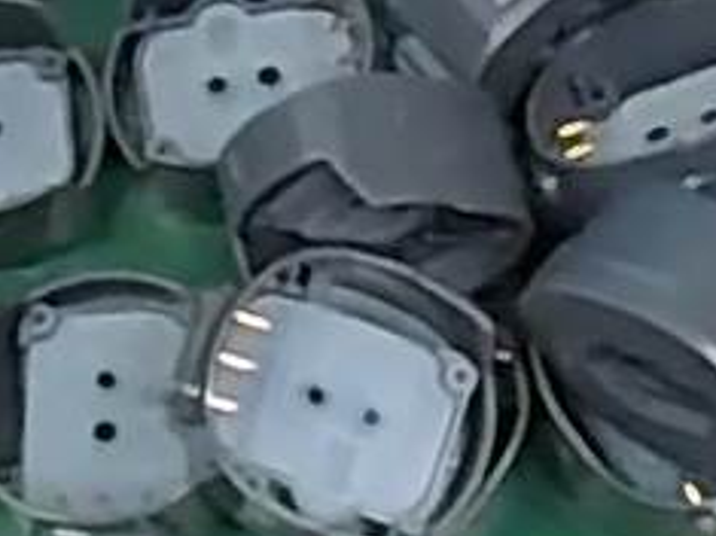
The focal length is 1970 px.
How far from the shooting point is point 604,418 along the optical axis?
0.604ft

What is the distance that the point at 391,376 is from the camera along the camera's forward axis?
178 millimetres

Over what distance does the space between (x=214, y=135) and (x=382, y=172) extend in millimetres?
30

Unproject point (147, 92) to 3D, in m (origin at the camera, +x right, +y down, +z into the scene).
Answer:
(-0.022, -0.018, 0.202)

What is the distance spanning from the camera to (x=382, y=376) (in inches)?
6.97

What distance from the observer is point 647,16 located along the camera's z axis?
197 mm

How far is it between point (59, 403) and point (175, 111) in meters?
0.033

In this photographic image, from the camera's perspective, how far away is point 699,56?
7.71 inches

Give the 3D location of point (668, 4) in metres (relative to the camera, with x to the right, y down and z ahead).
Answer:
(0.031, -0.026, 0.197)

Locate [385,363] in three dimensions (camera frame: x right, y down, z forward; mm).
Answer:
(2, 9, 178)

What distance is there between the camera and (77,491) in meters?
0.184

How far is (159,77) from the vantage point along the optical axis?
203 millimetres

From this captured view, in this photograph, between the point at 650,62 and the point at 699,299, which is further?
the point at 650,62

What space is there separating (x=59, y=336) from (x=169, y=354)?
0.037 feet

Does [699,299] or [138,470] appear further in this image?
[138,470]

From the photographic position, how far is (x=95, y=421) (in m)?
0.187

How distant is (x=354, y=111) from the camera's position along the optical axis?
0.587 ft

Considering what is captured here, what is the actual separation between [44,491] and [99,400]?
0.41 inches

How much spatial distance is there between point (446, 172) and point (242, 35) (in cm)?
3.6
